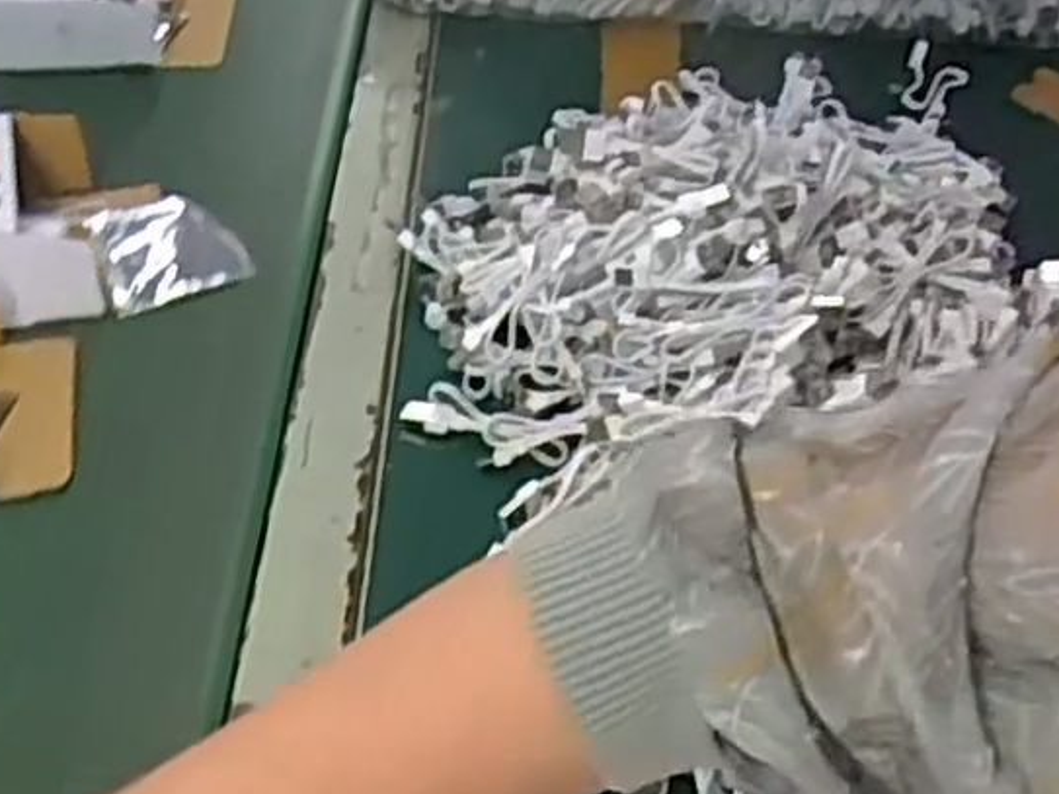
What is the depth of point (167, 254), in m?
0.660
